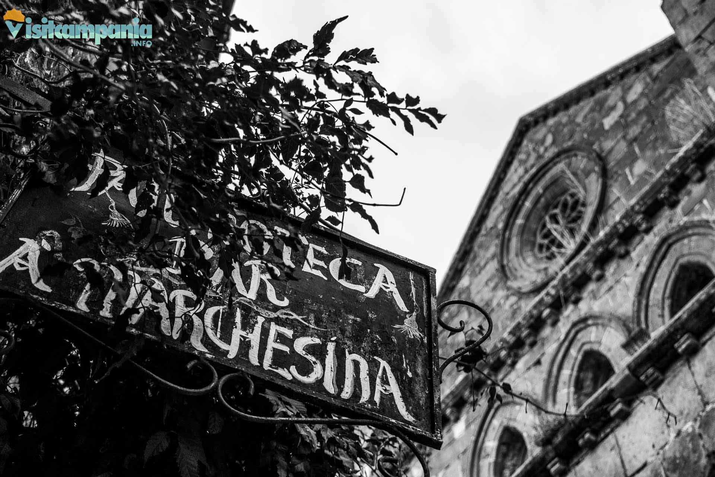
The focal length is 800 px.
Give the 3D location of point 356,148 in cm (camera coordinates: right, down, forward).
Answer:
(0, -31, 283)

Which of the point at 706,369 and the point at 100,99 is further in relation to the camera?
the point at 706,369

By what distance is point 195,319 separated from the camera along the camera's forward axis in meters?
2.54

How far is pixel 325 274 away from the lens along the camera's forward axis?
291 centimetres

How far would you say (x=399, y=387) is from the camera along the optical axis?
268 centimetres

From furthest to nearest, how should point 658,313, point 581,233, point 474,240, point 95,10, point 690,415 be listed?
point 474,240 > point 581,233 > point 658,313 > point 690,415 > point 95,10

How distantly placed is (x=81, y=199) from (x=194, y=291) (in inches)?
20.3

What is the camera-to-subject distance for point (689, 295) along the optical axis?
838 centimetres

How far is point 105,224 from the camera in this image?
8.73 feet

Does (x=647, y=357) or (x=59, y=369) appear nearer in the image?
(x=59, y=369)

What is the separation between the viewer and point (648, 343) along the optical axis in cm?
740

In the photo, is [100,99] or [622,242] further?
[622,242]

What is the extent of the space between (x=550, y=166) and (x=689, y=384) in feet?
20.2

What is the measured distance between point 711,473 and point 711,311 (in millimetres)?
1538

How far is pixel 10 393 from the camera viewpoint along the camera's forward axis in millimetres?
2961

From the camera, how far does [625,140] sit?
36.7ft

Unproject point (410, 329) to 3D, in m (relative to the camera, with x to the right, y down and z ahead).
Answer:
(0.19, 0.32, 2.87)

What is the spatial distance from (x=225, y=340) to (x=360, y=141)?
2.95ft

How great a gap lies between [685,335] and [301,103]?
5.41 m

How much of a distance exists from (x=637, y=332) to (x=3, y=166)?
695 centimetres

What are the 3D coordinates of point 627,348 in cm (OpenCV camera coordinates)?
(284, 116, 847)

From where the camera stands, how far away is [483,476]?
31.1ft

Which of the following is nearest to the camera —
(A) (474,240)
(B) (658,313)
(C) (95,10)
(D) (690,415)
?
(C) (95,10)
